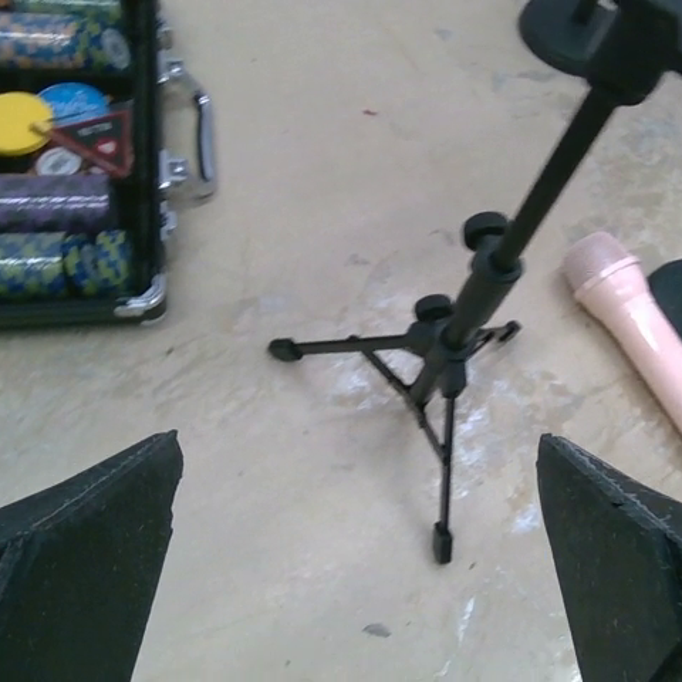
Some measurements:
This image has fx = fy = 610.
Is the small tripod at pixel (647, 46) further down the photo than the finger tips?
No.
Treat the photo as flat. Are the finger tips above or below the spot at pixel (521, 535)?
The finger tips appear above the spot at pixel (521, 535) in the photo.
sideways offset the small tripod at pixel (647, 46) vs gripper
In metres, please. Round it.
About 0.07 m right.
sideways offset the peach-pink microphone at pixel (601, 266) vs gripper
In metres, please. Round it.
About 0.15 m right.
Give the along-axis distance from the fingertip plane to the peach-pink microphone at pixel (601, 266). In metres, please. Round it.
Close to 0.24 m.
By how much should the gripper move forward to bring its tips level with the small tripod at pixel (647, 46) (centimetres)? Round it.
7 cm along the approach axis.
